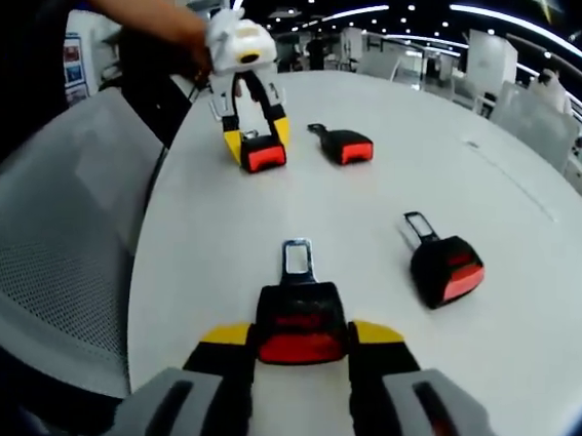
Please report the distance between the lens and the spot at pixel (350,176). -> 9.5 inches from the camera.
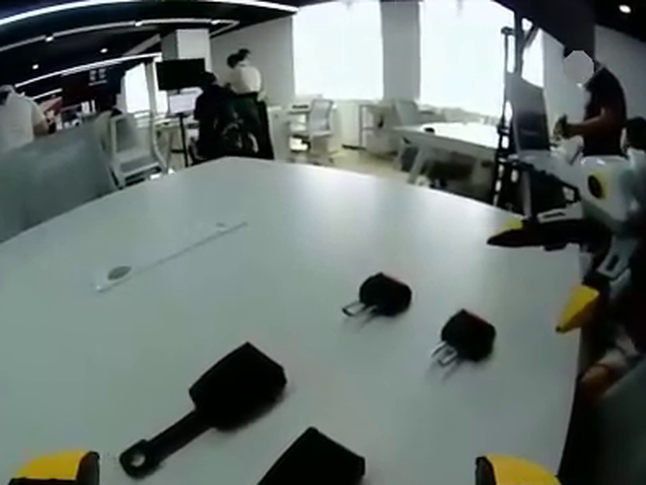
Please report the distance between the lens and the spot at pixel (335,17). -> 158.4 inches from the camera.
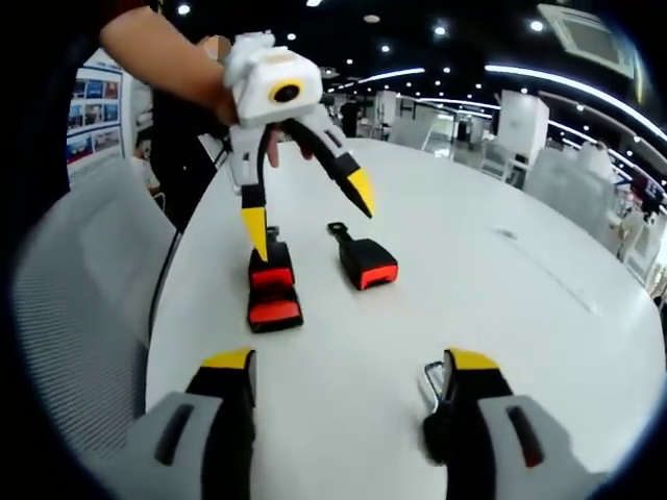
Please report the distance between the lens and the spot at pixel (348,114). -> 172.5 inches from the camera.
